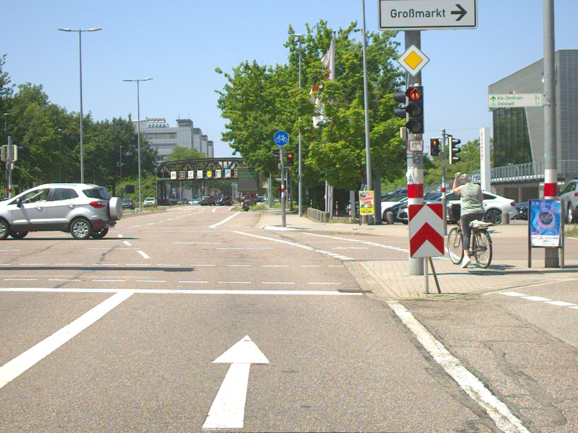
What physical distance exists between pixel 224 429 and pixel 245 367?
271 centimetres

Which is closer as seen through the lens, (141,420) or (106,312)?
(141,420)

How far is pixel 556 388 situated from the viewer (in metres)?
9.89

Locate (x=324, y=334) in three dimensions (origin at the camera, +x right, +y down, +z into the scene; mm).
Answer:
(375, 1240, 13048)

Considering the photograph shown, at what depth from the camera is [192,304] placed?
16208 millimetres

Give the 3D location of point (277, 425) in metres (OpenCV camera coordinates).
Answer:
(-0.08, 1.36, 8.08)

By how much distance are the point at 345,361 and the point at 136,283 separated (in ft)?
27.7

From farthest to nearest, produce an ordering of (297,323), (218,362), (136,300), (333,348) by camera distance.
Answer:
1. (136,300)
2. (297,323)
3. (333,348)
4. (218,362)

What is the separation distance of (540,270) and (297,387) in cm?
1346

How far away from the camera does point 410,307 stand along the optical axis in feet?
52.0

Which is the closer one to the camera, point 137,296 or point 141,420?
point 141,420

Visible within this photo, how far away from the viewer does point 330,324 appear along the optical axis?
14090 millimetres

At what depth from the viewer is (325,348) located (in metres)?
12.0

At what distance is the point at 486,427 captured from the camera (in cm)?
814

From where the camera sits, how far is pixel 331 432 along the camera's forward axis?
7.90m

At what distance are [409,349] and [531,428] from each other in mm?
3955

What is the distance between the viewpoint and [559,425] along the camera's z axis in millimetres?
8382

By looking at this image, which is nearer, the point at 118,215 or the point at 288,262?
the point at 288,262

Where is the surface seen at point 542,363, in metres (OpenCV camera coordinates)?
(2.29, 1.33, 11.18)

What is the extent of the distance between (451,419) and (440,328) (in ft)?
17.4

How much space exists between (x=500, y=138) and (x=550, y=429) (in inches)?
1945

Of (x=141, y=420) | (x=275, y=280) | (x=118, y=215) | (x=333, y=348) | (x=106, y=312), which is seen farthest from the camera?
(x=118, y=215)

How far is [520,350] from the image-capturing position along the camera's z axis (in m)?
12.1
